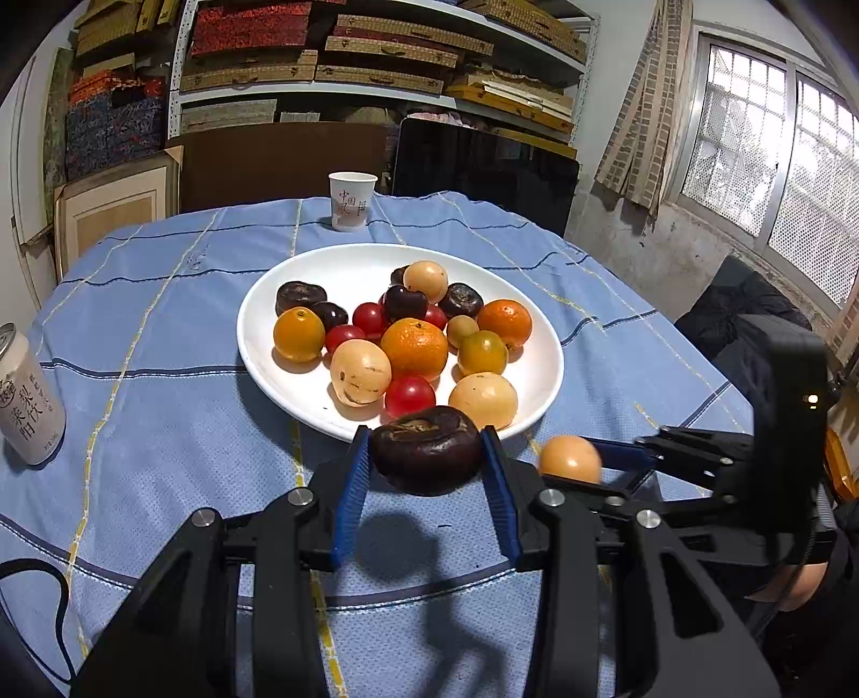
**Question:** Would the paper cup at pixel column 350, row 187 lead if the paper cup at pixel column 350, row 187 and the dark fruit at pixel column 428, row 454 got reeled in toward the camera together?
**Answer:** no

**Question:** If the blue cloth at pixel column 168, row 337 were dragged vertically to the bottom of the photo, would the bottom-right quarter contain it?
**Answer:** no

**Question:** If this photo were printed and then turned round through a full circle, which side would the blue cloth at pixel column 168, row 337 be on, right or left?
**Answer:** left

